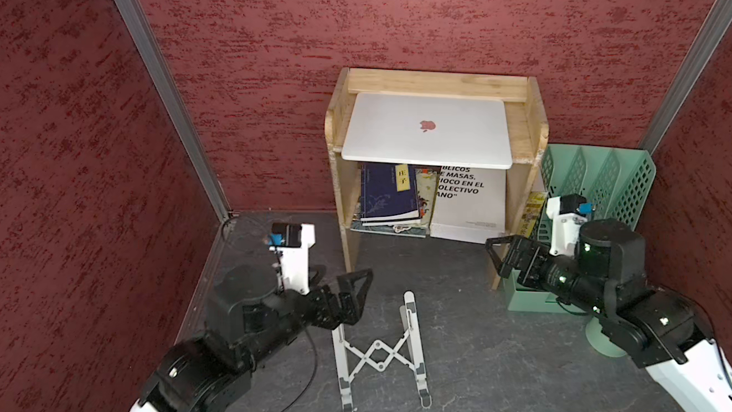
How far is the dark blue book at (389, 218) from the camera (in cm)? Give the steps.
Physical size ≈ 13.0 cm
Edges: (360, 221), (418, 216)
Size in pixels = √((418 − 360)² + (221 − 216)²) = 58 px
Focal length ≈ 400 px
Depth = focal length × physical size / size in pixels = 400 × 13.0 / 58 = 89.7 cm
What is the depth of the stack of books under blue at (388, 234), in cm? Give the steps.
Physical size ≈ 17.2 cm
Edges: (350, 229), (425, 239)
Size in pixels = √((425 − 350)² + (239 − 229)²) = 76 px
Depth = focal length × physical size / size in pixels = 400 × 17.2 / 76 = 90.5 cm
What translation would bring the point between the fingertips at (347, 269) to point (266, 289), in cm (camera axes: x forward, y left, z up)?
-19.5, 6.0, -1.1
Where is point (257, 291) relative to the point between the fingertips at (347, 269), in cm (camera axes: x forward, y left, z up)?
-19.9, 6.7, -1.3
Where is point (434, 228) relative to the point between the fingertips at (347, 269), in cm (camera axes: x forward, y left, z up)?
27.0, -15.7, 7.9
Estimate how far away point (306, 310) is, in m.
0.514
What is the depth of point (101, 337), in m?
0.756
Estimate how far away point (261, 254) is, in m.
1.128
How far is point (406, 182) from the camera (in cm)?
95.0
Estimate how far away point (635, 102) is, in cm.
98.9
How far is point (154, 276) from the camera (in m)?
0.916
